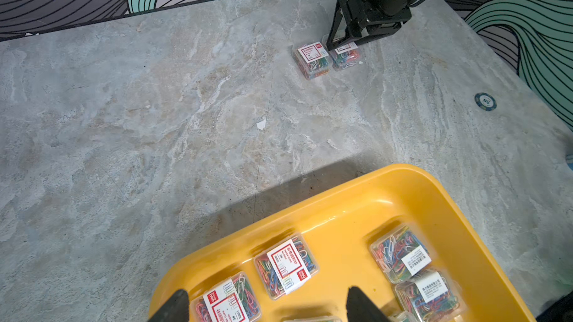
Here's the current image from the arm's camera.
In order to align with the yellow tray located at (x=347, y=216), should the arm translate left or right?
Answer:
right
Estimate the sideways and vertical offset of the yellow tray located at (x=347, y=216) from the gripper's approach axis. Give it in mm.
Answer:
116 to the right and 99 down
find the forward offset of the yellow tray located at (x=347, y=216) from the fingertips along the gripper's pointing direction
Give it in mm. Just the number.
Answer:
185
